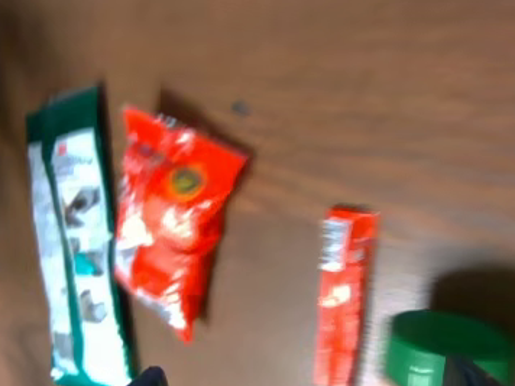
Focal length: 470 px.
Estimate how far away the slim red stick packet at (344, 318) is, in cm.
31.7
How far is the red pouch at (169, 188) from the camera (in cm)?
38.4
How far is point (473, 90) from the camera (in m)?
0.26
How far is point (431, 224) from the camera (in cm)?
27.9
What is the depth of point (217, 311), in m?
0.38
